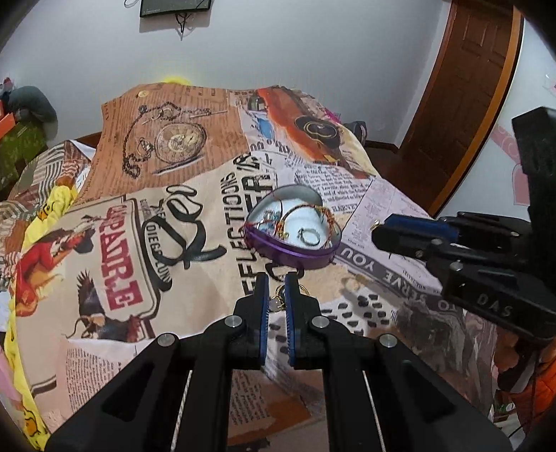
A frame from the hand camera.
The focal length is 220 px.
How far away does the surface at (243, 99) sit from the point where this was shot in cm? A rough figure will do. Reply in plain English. Close to 67cm.
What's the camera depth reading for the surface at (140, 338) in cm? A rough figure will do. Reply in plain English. That's 15cm.
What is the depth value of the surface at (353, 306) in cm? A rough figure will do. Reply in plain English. 20cm, roughly.
